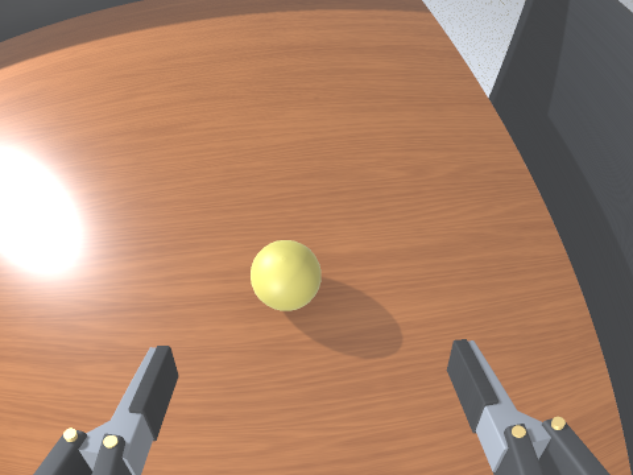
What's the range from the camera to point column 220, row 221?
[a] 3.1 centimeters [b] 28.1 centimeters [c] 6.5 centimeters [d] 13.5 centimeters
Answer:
[b] 28.1 centimeters
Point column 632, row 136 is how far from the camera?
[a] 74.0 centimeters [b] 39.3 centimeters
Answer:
[b] 39.3 centimeters
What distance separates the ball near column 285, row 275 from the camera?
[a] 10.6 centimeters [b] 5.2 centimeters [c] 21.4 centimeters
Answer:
[c] 21.4 centimeters
